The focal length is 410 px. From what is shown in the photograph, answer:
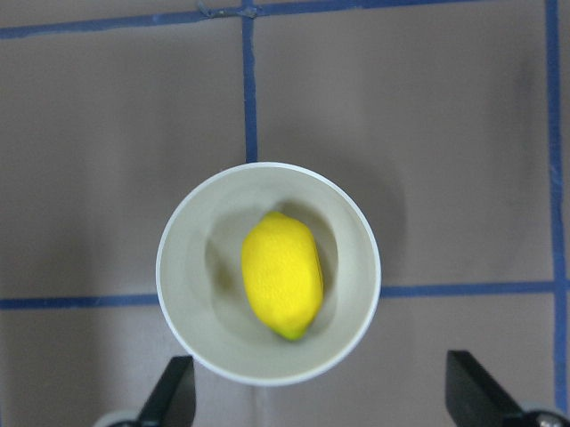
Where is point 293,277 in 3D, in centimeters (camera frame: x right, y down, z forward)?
(0.5, 4.5, 29.0)

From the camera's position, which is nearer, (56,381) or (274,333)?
(274,333)

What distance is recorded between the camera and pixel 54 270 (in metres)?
0.358

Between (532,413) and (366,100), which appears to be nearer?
(532,413)

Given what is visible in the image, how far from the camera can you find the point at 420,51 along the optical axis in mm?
334

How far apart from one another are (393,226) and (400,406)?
14.9 centimetres

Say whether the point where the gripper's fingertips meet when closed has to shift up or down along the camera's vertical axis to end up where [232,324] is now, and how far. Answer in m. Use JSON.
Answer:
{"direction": "down", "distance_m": 0.031}

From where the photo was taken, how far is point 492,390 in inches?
4.62

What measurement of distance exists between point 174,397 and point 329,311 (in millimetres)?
214

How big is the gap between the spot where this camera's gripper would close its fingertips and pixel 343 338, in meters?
0.134

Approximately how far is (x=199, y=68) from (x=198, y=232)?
0.141 metres

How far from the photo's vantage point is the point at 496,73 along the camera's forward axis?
1.083 ft

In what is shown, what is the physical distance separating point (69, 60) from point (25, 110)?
0.058 m

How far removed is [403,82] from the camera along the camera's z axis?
0.335m

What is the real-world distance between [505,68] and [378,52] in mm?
101

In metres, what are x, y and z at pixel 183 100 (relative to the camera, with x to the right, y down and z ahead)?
(-0.087, -0.095, 0.348)

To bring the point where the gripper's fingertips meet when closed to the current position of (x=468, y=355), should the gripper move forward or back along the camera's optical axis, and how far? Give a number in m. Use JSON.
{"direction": "back", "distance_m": 0.020}

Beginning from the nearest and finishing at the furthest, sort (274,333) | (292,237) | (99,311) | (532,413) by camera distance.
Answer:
(532,413) → (292,237) → (274,333) → (99,311)

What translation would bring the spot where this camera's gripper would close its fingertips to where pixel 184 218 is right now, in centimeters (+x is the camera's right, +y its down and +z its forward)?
(-8.2, -5.4, 12.6)

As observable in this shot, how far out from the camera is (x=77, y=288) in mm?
357

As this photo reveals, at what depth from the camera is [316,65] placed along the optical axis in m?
0.340

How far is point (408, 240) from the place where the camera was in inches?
13.35

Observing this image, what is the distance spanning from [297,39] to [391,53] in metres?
0.077

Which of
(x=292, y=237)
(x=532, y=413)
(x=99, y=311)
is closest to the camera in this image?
(x=532, y=413)

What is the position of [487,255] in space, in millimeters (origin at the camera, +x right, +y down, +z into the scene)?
(162, 34, 334)

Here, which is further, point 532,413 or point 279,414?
point 279,414

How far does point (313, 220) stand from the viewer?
1.117 feet
